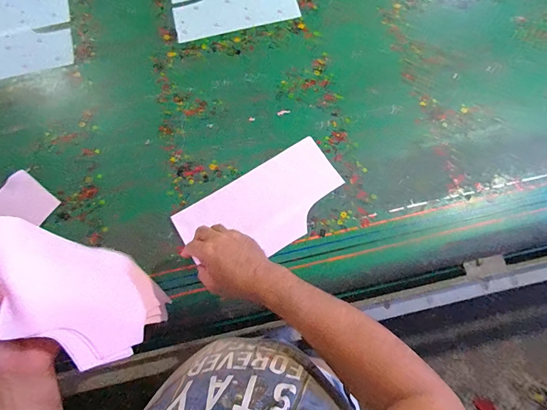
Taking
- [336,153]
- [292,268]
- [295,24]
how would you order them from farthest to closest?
[295,24] > [336,153] > [292,268]

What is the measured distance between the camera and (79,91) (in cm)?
70.8

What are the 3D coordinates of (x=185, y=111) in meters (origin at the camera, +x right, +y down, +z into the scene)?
(-0.187, -0.199, 0.695)

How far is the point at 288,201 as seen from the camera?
648 mm

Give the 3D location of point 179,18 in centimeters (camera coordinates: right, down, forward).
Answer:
(-21.9, -43.3, 75.9)

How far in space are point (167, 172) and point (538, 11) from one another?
0.899 meters

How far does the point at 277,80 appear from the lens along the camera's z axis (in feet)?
2.358

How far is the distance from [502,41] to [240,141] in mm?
618

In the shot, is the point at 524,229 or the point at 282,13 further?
the point at 282,13

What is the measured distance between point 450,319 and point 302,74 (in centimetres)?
134.5

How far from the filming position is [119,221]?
628 mm

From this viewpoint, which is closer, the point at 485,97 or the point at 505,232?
the point at 505,232

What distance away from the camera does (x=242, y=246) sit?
0.487 metres

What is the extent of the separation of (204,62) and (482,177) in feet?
2.036

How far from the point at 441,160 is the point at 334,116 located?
9.04 inches

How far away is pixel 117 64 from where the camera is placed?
72.5cm

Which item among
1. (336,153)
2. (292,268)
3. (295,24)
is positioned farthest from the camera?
(295,24)

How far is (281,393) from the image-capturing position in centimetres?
37.5

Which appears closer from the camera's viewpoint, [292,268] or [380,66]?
[292,268]

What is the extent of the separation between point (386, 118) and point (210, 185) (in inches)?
15.23

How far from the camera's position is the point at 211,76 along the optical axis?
72.0 centimetres

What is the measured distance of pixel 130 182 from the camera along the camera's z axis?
2.154 feet

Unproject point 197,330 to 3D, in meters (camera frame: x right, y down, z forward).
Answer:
(-0.138, 0.228, 0.594)
